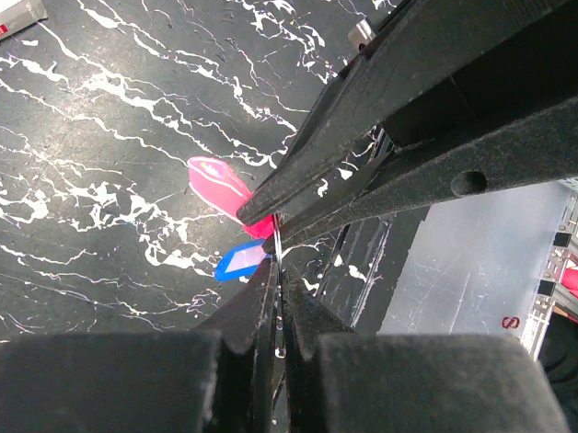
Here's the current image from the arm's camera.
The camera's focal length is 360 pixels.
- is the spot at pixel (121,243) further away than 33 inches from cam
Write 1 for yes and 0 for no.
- 0
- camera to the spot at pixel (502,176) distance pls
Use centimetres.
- 9.9 centimetres
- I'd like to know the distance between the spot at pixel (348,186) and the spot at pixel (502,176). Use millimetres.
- 56 millimetres
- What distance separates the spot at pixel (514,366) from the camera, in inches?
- 1.3 inches
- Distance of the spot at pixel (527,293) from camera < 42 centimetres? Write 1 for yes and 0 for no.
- 0
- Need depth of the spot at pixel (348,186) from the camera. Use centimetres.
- 14.2 centimetres
